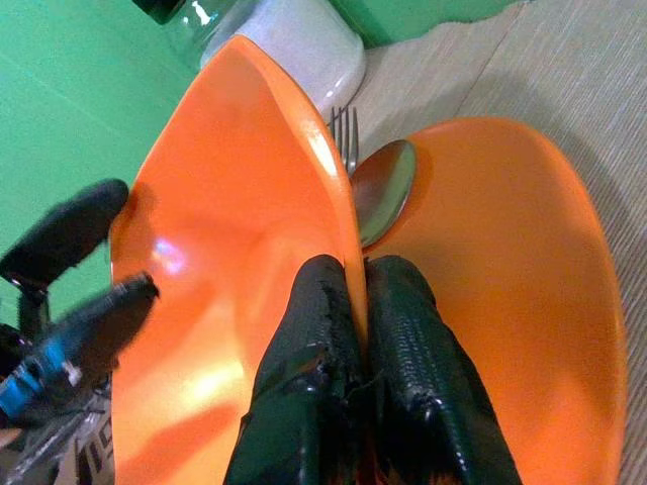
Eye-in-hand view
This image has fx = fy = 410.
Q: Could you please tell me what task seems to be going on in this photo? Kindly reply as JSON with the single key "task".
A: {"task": "lifting or placing an orange dish beside another one that has a spoon by it"}
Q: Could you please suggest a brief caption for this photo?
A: Gripper holding up an orange dish
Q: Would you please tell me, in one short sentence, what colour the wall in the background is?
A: The wall in the background is green.
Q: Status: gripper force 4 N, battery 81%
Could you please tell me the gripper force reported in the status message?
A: 4 N
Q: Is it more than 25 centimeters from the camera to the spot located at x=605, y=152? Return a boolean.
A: false
